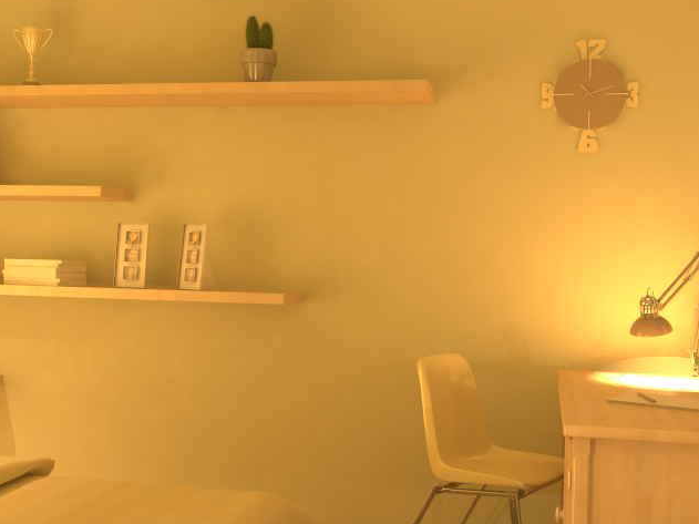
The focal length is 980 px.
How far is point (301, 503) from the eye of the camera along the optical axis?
3978mm

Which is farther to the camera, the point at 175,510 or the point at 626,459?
the point at 175,510

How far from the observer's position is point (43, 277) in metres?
3.92

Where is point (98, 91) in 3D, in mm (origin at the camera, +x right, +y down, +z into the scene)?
(-989, -671, 3854)

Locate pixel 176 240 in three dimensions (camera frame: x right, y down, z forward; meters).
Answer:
(-0.72, -0.09, 4.10)

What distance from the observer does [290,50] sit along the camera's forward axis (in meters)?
4.01

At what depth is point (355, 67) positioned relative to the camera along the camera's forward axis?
396 centimetres

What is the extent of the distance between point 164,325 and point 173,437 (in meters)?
0.47

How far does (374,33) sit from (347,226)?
2.56ft

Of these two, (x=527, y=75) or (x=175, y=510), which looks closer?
(x=175, y=510)

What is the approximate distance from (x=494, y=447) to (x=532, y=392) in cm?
40

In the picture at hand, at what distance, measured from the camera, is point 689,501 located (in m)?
2.30

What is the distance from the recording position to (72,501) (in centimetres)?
264

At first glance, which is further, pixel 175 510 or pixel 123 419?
pixel 123 419

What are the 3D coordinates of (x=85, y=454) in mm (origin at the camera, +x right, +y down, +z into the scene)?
(-1124, 821, 4165)

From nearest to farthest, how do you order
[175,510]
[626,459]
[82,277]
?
[626,459]
[175,510]
[82,277]

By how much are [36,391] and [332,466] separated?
1338mm

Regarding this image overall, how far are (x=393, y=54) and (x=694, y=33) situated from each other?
44.8 inches

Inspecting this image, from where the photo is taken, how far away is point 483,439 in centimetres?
349

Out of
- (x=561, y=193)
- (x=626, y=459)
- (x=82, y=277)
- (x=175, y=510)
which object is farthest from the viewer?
(x=82, y=277)

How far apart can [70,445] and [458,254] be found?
184 centimetres

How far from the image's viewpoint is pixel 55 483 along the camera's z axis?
2850 mm

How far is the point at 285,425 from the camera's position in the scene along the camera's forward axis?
3998mm
